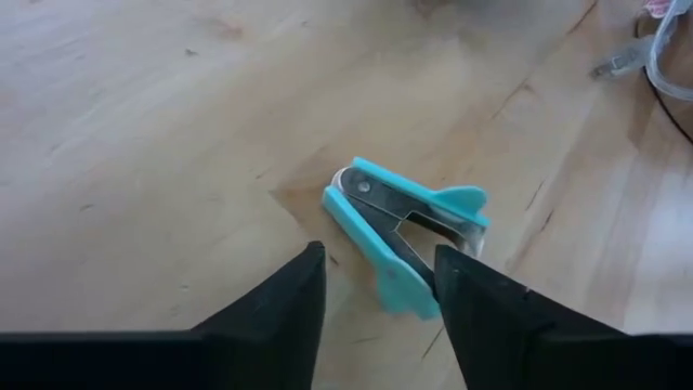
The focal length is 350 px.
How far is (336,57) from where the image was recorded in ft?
0.476

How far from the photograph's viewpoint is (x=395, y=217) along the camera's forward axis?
0.115m

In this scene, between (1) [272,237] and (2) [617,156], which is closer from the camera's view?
(1) [272,237]

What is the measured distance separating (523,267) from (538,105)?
99 millimetres

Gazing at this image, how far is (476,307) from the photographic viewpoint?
77 mm

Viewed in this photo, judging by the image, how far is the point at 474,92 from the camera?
17.7 cm

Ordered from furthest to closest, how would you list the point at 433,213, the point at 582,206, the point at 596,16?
the point at 596,16 → the point at 582,206 → the point at 433,213

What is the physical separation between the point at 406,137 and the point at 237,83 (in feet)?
0.230

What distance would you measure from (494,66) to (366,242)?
0.140 metres

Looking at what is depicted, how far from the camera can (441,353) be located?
0.129 m

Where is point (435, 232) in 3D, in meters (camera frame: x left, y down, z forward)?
(-0.031, 0.012, 0.126)

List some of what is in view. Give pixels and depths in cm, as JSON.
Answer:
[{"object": "teal staple remover", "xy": [376, 250], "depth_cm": 10.7}]

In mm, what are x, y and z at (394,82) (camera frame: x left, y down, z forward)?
(-20, -51, 155)

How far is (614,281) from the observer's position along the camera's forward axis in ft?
0.598

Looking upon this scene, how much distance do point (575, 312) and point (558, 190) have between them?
14.0 cm

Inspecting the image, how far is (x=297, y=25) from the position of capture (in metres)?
0.142

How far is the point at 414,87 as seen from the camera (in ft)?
0.523

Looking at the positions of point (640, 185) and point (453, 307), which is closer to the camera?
point (453, 307)
